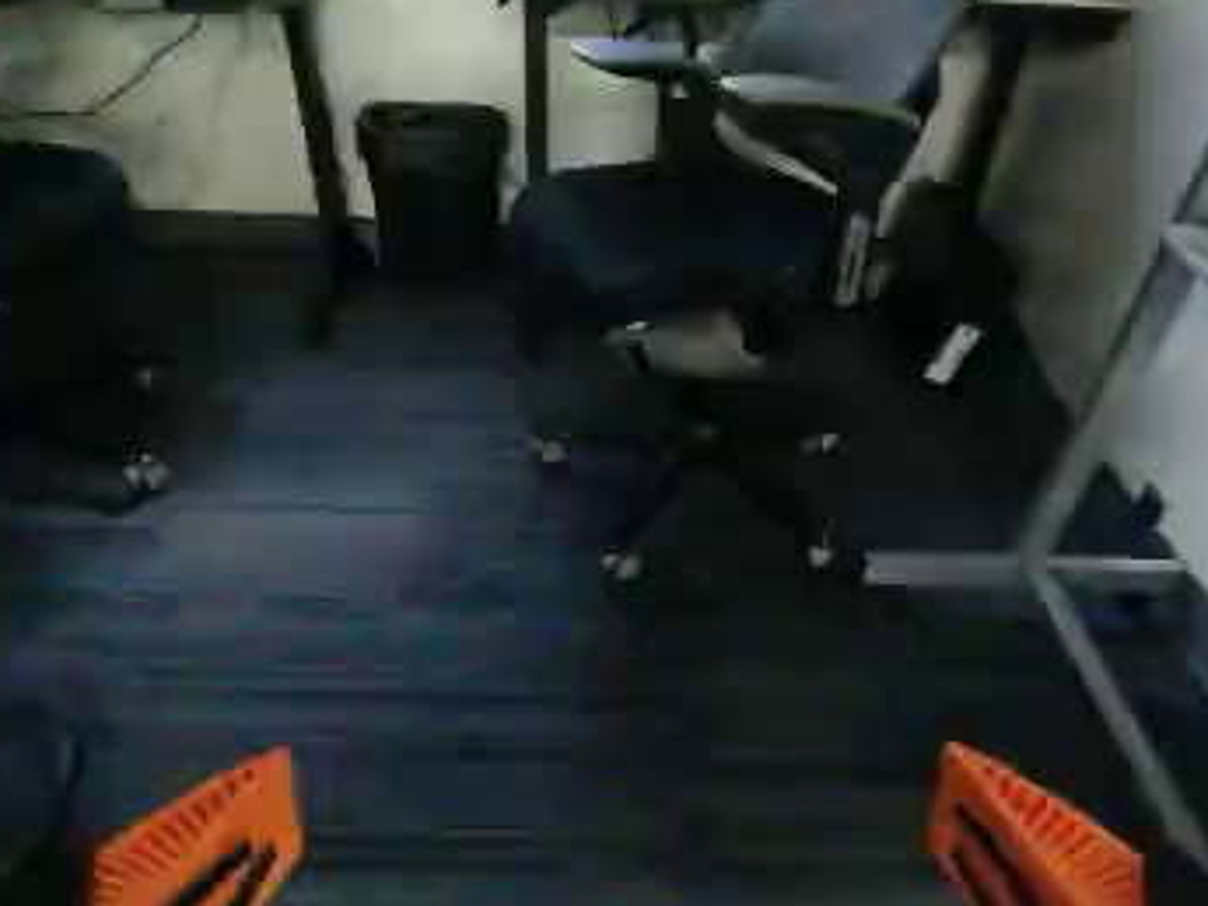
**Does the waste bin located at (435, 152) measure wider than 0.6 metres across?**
No

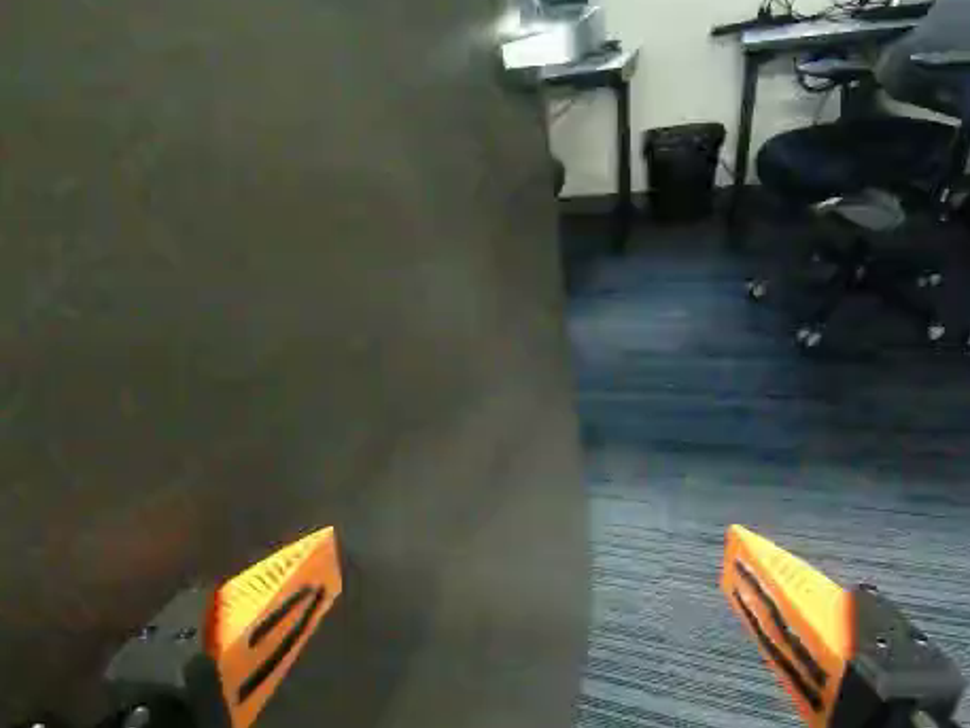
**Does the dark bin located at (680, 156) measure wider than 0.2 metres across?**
Yes

